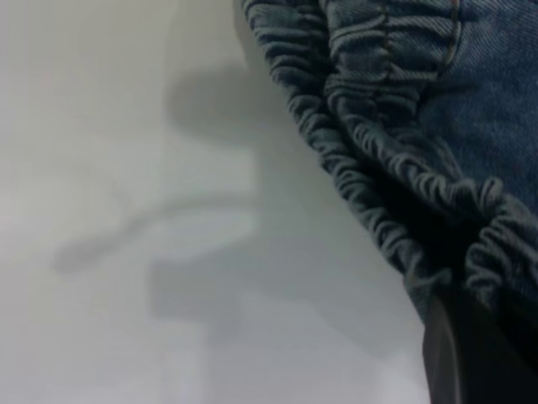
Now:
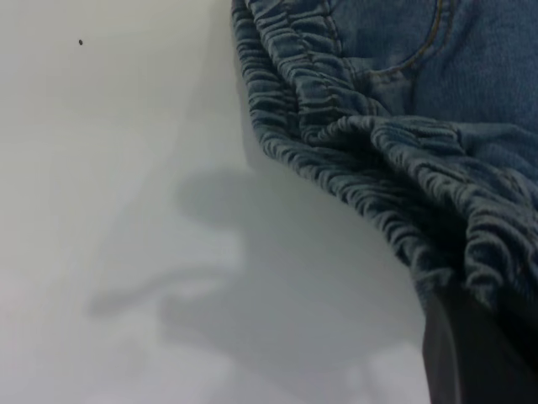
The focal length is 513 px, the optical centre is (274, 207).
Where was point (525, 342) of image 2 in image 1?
on the gripper
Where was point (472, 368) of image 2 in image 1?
on the gripper
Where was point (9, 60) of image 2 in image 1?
out of view
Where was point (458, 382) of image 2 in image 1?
on the gripper
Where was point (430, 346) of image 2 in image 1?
on the gripper
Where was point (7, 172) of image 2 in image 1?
out of view
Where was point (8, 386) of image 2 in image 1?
out of view
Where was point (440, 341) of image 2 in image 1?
on the gripper
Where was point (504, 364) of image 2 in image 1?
on the gripper
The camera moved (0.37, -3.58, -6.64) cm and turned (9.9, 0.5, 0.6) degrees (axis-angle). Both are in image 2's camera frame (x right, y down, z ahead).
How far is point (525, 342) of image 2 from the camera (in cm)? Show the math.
Match in image 1: it moves with the camera, so can't triangulate
Depth by eye ≈ 9.6 cm
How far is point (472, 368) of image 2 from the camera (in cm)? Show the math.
Match in image 1: it moves with the camera, so can't triangulate
Depth by eye ≈ 8.9 cm
